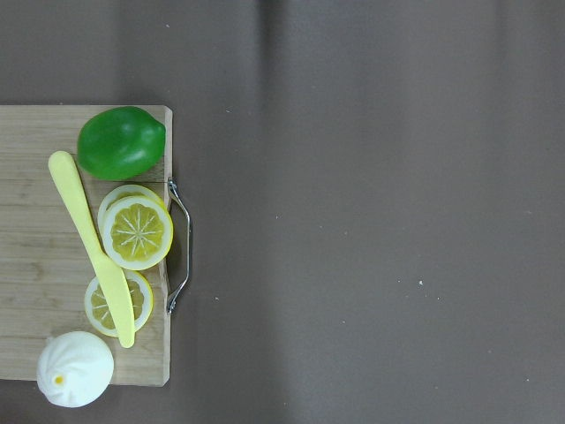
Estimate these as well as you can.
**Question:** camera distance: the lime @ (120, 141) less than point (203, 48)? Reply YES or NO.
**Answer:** YES.

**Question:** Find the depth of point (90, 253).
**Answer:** 340 millimeters.

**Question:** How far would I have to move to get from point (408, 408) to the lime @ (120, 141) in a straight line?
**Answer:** 325 millimeters.

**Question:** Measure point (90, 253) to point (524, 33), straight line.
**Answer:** 411 millimeters.

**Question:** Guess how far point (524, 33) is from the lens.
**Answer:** 346 millimeters.

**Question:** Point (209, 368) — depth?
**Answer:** 363 millimeters.

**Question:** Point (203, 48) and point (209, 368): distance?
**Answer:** 283 millimeters.

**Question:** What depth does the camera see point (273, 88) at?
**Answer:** 356 millimeters.

